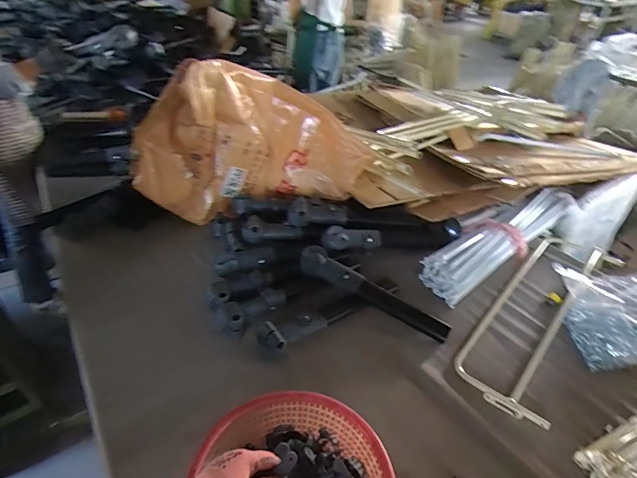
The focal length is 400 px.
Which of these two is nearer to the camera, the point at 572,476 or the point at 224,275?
the point at 572,476

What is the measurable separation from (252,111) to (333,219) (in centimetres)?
41.5

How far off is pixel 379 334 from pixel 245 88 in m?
0.773

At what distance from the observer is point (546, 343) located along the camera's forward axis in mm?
921

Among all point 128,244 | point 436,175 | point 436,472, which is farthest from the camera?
point 436,175

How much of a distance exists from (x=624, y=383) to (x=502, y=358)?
23.9 cm

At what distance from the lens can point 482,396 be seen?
81.9 cm

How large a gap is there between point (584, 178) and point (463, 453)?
1.091m

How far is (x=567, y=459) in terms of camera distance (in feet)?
2.335

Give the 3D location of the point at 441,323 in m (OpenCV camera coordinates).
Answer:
(0.291, 0.200, 0.951)

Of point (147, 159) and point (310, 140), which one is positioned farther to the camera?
point (310, 140)

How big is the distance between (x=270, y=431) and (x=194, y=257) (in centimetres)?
66.7

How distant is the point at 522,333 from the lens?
0.942 metres

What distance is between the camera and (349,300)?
0.974 m

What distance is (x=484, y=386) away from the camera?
83.5 centimetres

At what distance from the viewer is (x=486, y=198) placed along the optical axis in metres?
1.293

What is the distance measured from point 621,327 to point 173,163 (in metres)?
1.217

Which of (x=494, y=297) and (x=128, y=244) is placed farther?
(x=128, y=244)

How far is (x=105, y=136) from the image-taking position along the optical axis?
1600 millimetres

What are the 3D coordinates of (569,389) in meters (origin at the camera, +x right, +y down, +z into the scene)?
(0.516, 0.310, 0.826)

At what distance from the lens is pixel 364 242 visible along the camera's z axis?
44.75 inches

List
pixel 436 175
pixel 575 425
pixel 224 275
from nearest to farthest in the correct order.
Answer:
pixel 575 425 < pixel 224 275 < pixel 436 175

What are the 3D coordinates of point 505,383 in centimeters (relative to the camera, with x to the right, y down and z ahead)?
(39.3, 30.3, 84.4)
